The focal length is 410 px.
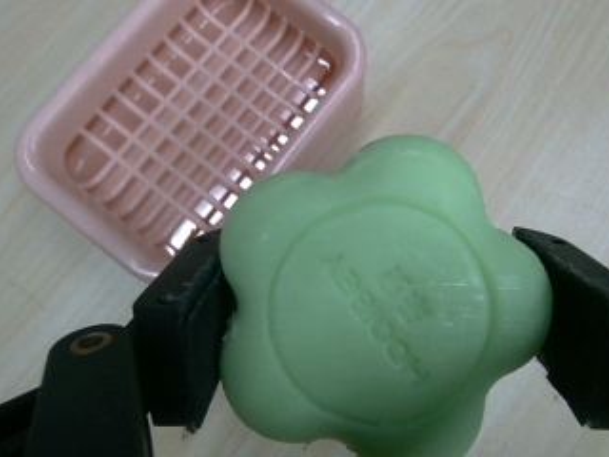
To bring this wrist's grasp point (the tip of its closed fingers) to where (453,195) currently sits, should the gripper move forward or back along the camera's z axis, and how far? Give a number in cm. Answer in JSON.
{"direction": "back", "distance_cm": 4.0}

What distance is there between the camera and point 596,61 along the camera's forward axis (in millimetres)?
183

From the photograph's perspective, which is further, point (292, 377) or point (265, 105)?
point (265, 105)

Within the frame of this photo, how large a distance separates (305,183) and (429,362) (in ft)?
0.125

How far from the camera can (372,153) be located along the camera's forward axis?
0.077 meters

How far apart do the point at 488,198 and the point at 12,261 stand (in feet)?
0.673

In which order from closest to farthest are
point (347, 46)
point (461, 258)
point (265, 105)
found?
point (461, 258)
point (347, 46)
point (265, 105)

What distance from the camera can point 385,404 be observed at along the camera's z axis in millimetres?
70

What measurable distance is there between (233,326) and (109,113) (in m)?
0.129

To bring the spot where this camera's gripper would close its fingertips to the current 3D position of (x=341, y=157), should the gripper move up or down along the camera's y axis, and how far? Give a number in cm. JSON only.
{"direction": "up", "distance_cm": 3.9}

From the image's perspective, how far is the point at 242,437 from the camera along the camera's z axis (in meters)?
0.169

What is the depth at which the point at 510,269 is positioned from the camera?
0.072m

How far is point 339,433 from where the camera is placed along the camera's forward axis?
7.3 cm

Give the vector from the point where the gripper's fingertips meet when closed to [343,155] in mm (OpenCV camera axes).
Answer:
(-2, -40, 70)

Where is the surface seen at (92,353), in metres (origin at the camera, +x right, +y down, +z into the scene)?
(-0.032, 0.019, 0.065)

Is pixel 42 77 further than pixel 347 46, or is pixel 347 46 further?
pixel 42 77

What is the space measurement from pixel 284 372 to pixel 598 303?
0.055 metres

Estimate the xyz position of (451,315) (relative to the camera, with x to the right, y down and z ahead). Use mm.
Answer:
(25, 15, 68)

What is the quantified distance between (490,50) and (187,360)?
0.190 meters

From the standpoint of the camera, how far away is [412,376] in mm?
69

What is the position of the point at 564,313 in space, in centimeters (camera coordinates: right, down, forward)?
(5.0, 1.6, 7.5)

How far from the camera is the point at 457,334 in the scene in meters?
0.068

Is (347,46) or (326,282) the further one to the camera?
(347,46)

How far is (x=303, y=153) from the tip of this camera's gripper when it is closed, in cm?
5.6

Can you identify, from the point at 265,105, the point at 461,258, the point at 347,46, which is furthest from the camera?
the point at 265,105

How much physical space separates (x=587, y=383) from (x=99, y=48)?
0.594 ft

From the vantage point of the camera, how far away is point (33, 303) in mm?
180
